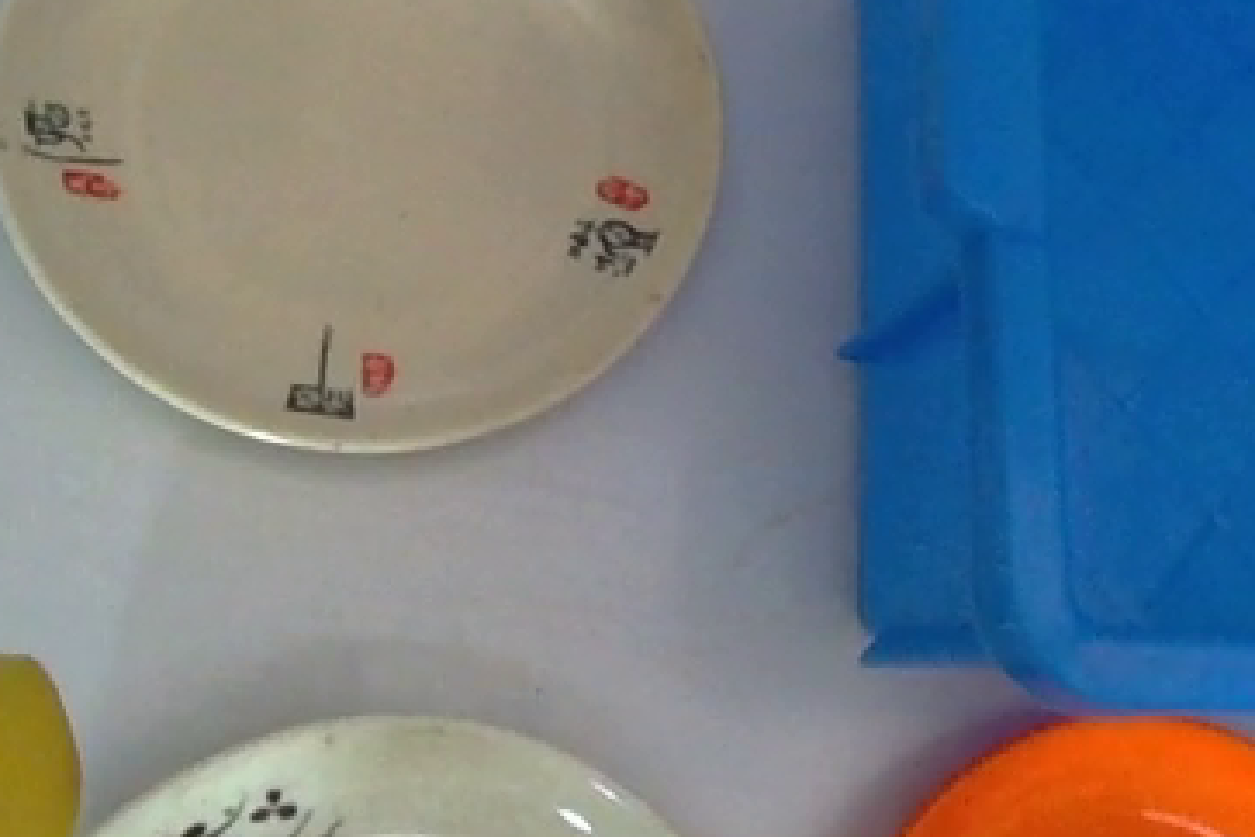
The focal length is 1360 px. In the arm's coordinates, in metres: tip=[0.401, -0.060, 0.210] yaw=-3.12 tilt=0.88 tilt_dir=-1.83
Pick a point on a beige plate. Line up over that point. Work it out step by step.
Beige plate: at (350, 115)
Going straight down, the gripper lands at: (447, 757)
Offset right in the picture: about -0.029 m
Offset up in the picture: about 0.131 m
Picture right, in the arm's axes = (cos(yaw), sin(yaw)) = (cos(-3.12), sin(-3.12)) = (-1.000, -0.022)
Picture up, in the arm's axes = (-sin(yaw), cos(yaw)) = (0.022, -1.000)
Move = offset right * picture right + offset up * picture up = -0.029 * (-1.000, -0.022) + 0.131 * (0.022, -1.000) = (0.032, -0.130) m
Target = tip + move = (0.401, -0.060) + (0.032, -0.130) = (0.433, -0.190) m
Distance to move = sqrt(0.032^2 + (-0.130)^2) = 0.134 m
Lined up already (within 0.02 m)? 0.134 >= 0.02, so no
